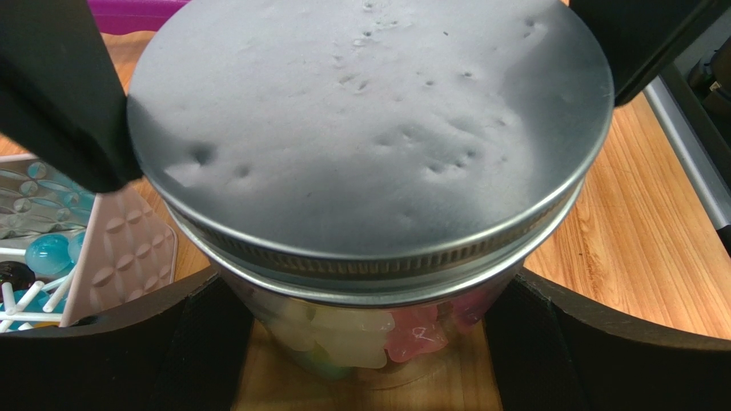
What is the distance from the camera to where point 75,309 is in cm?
9.0

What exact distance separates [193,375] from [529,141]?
9.9cm

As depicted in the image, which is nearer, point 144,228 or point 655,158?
point 144,228

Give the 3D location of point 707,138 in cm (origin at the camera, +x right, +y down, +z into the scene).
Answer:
(16.8, -3.5, 18.3)

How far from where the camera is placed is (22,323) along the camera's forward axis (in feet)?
0.388

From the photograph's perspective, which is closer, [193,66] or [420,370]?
[193,66]

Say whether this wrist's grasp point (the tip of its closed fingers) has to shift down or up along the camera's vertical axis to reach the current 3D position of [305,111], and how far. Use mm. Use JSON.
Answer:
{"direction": "up", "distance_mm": 34}

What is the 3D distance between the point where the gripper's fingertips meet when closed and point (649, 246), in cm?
12.0

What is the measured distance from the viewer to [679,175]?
0.178 m

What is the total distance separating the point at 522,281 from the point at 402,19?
3.18 inches

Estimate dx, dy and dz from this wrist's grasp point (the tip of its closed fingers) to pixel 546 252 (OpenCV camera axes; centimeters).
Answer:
(7.5, -0.1, 0.6)

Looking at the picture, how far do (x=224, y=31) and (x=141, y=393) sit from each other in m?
0.074

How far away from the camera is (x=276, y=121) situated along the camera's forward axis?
58 millimetres

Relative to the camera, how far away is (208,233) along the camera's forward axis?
0.051 m

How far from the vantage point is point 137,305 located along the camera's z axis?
0.288ft

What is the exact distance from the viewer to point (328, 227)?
48 millimetres

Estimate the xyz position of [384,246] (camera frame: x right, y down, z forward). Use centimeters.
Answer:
(0.2, 0.5, 4.6)

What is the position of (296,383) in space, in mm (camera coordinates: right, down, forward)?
(-26, 61, 128)

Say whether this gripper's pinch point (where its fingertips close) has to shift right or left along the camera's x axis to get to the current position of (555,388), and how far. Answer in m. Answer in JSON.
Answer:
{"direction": "right", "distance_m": 0.046}

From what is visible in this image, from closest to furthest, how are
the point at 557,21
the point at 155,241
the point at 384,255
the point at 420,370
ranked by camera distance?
the point at 384,255, the point at 557,21, the point at 420,370, the point at 155,241

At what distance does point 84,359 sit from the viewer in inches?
2.37

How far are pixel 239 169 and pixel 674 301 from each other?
171 mm

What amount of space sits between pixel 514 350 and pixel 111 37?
294 mm

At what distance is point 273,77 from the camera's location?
0.207 feet

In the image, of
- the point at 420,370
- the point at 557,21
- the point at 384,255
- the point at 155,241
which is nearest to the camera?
the point at 384,255

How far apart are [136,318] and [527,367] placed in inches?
4.00
